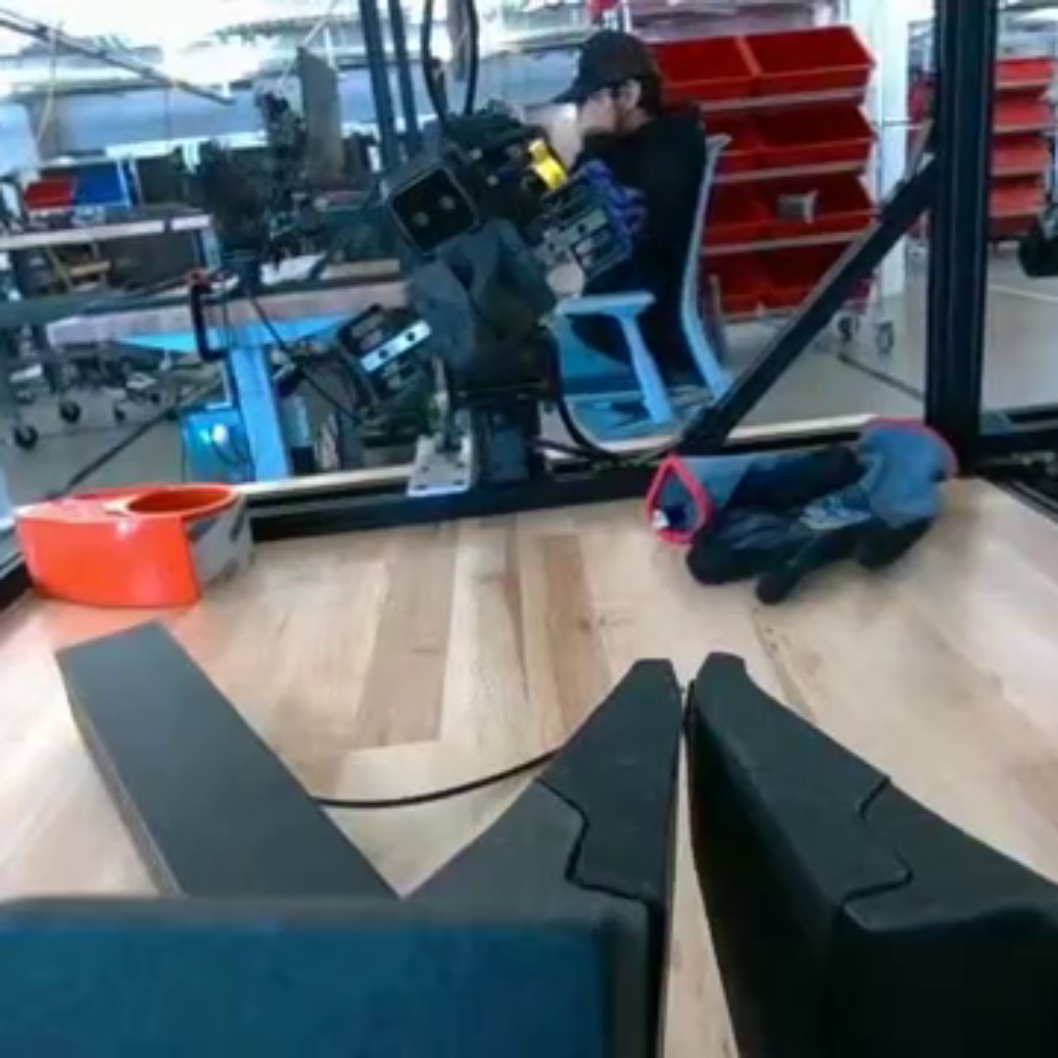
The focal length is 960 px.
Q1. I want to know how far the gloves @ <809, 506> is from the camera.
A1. Estimated at 65.8 cm.

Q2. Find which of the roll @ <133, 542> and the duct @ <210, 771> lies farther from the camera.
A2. It's the roll.

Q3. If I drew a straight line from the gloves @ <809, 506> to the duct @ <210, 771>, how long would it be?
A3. roughly 43.5 cm

